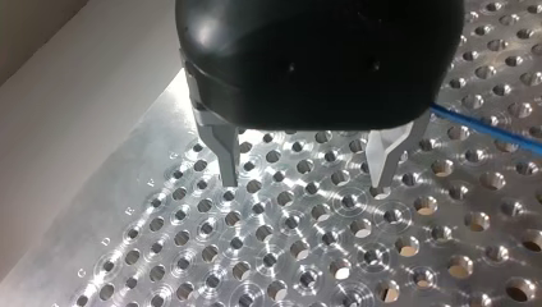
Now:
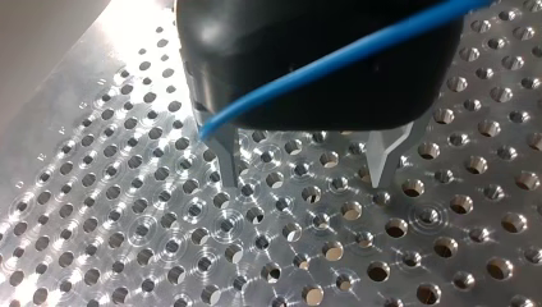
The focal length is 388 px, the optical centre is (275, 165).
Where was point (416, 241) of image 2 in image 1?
out of view
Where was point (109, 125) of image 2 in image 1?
[202, 178]
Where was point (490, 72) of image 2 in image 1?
out of view
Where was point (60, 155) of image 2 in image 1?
[150, 209]
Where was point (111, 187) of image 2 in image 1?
[207, 247]
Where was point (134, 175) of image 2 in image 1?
[233, 235]
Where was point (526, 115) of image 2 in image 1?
out of view
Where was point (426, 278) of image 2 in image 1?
out of view
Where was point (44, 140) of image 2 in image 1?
[132, 192]
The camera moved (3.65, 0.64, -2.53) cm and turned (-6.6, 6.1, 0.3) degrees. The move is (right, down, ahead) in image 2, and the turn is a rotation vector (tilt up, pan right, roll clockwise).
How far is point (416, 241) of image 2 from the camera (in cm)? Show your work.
Match in image 1: out of view, so can't triangulate
Depth: about 16.1 cm
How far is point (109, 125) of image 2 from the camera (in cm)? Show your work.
Match in image 1: (202, 178)
Lens distortion: small
Without the rotation = (202, 178) rotated by (6.6, -6.1, -0.3) degrees = (158, 133)
Parallax in x = 158 - 109 = 49 px
Pixels from centre = 158 - 275 = -117 px
Depth = (focal length * move right - pixels from centre * move ahead) / parallax = (388 * 3.65 - (-117) * (-2.53)) / 49 = (1416.2 - 296.01) / 49 = 1120.19 / 49 = 22.9 cm
